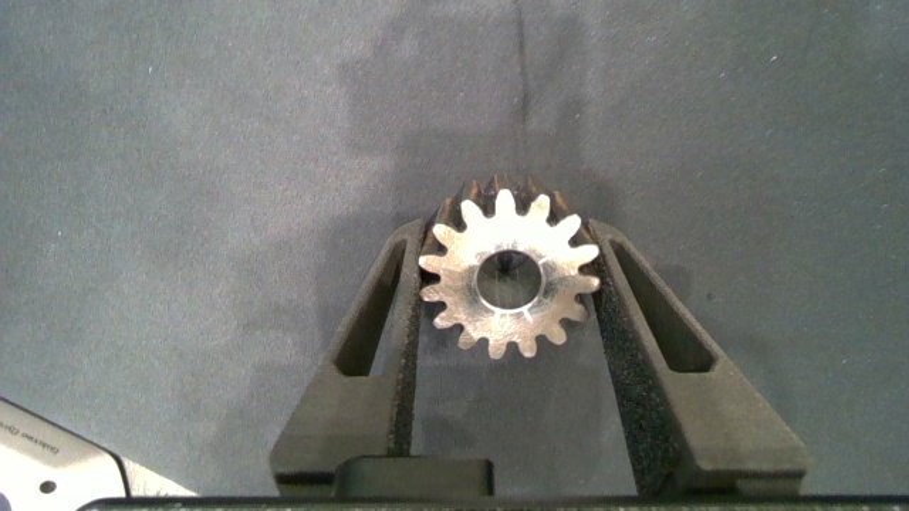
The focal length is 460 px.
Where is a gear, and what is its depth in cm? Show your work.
Position in the image: (509, 239)
Opposite edges: (432, 273), (580, 273)
Apparent size = 580 − 432 = 148 px
Real size ≈ 3.4 cm
Distance = focal length × real size / apparent size = 460 × 3.4 / 148 = 10.6 cm
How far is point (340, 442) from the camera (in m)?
0.07
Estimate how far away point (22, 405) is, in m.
0.15
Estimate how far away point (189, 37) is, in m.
0.11
